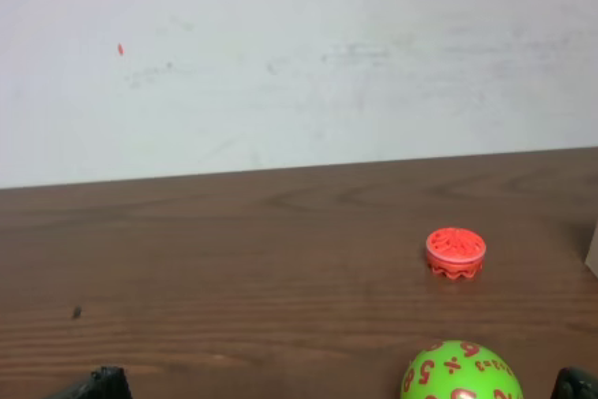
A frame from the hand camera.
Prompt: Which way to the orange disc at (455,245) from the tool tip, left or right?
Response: right

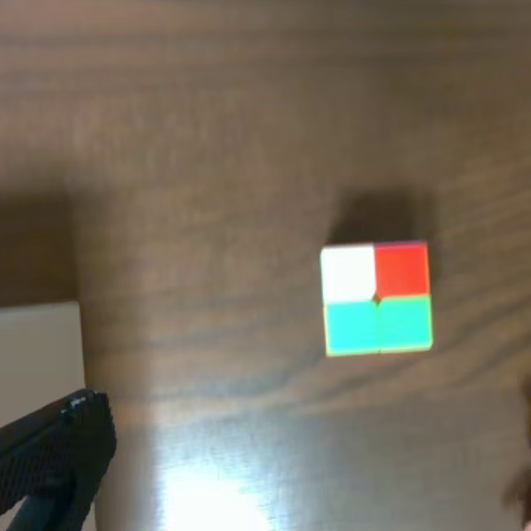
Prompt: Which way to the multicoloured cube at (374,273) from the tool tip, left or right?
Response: right

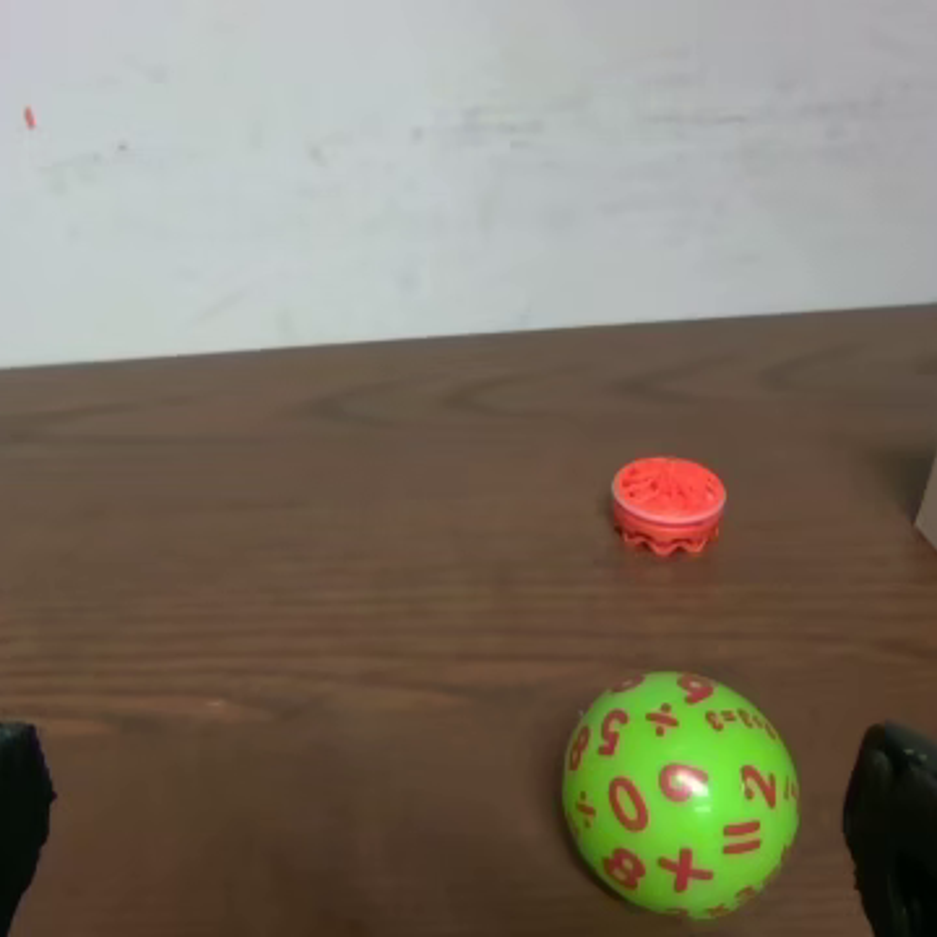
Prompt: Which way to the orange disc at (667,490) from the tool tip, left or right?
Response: right

